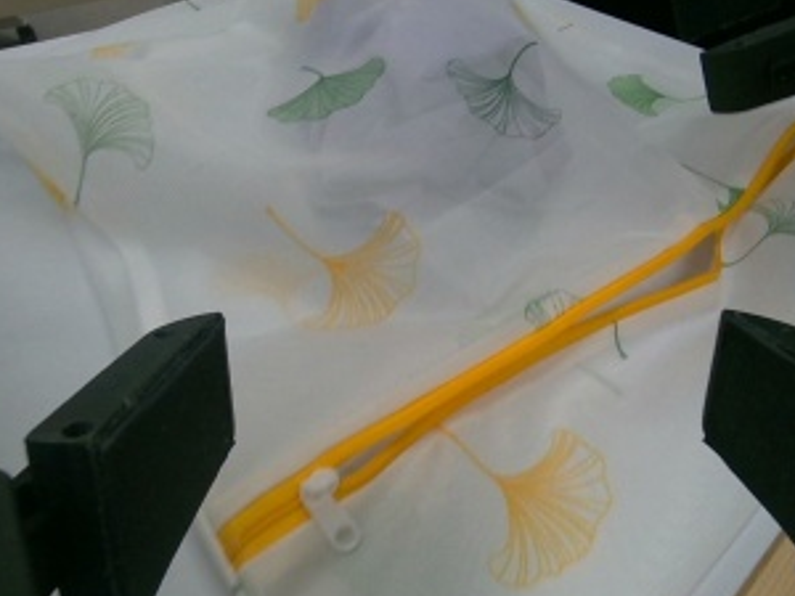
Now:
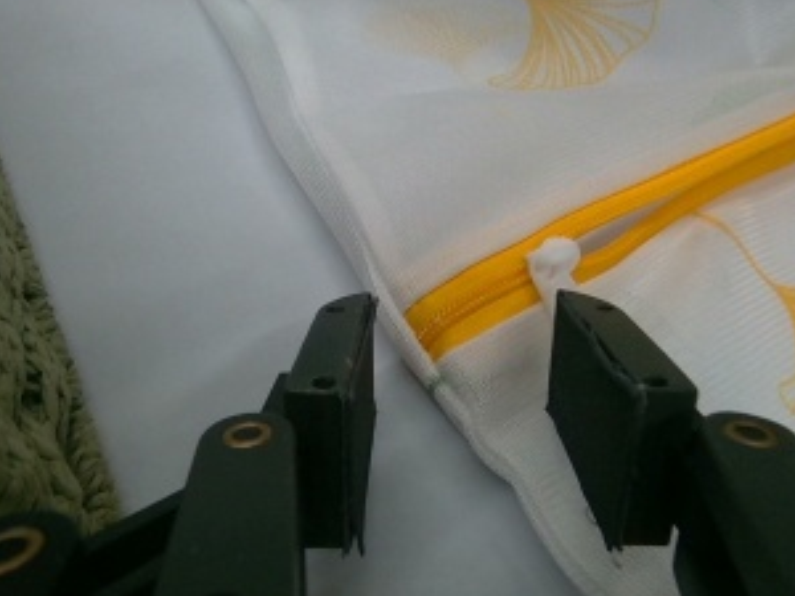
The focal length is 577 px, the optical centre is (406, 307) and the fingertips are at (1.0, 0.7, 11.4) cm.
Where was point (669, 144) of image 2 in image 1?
[421, 372]
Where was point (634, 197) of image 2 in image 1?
[381, 430]
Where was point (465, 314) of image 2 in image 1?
[256, 533]
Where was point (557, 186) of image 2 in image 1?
[336, 419]
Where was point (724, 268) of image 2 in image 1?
[456, 470]
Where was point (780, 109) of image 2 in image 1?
[495, 346]
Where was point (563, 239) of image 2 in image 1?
[326, 470]
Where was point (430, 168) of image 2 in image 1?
[244, 412]
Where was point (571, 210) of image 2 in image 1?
[336, 444]
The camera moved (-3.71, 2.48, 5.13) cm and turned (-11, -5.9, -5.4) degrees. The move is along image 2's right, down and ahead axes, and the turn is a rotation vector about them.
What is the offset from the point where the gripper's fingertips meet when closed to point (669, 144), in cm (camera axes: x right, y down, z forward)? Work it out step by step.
Same point in image 1: (421, 372)
Lens distortion: small
Without the rotation = (421, 372) rotated by (11, 5.9, 5.4) degrees = (480, 265)
Shift in x = 480 − 669 = -189 px
Pixels from centre = 480 − 406 = 74 px
Depth = (focal length × move right − pixels from centre × move ahead) ÷ shift = (577 × (-3.71) − 74 × 5.13) ÷ (-189) = (-2140.67 − 379.62) ÷ (-189) = -2520.29 ÷ (-189) = 13.3 cm
Right of the camera = (x − centre x) × depth ÷ focal length = (669 − 406) × 13.3 ÷ 577 = 6.1 cm
Down from the camera = (y − centre y) × depth ÷ focal length = (144 − 307) × 13.3 ÷ 577 = -3.8 cm
Offset = (right, down, depth) − fingertips = (6.1, -3.8, 13.3) − (1.0, 0.7, 11.4) = (5.1, -4.5, 1.9) cm
Between the fingers? no
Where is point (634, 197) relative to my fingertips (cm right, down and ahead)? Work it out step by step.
Same point in image 1: (381, 430)
Lens distortion: small
Without the rotation = (381, 430) rotated by (11, 5.9, 5.4) degrees = (434, 317)
Shift in x = 434 − 634 = -200 px
Pixels from centre = 434 − 406 = 28 px
Depth = (focal length × move right − pixels from centre × move ahead) ÷ shift = (577 × (-3.71) − 28 × 5.13) ÷ (-200) = (-2140.67 − 143.64) ÷ (-200) = -2284.31 ÷ (-200) = 11.4 cm
Right of the camera = (x − centre x) × depth ÷ focal length = (634 − 406) × 11.4 ÷ 577 = 4.5 cm
Down from the camera = (y − centre y) × depth ÷ focal length = (197 − 307) × 11.4 ÷ 577 = -2.2 cm
Offset = (right, down, depth) − fingertips = (4.5, -2.2, 11.4) − (1.0, 0.7, 11.4) = (3.5, -2.9, 0.0) cm
Between the fingers? no
